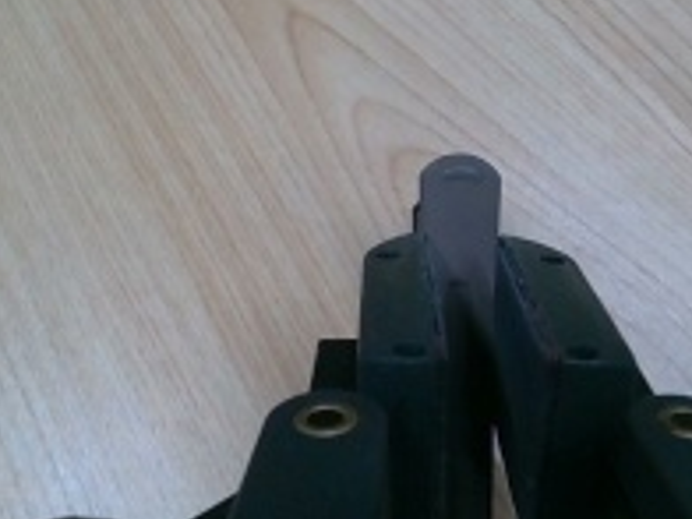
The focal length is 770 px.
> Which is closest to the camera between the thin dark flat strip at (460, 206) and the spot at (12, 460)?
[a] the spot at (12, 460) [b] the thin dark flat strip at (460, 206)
[b]
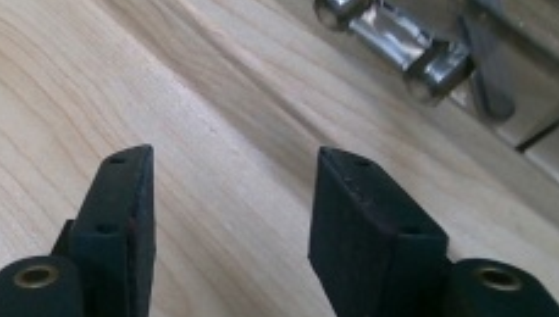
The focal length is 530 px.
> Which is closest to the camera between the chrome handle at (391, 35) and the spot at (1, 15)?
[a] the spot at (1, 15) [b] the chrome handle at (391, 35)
[b]
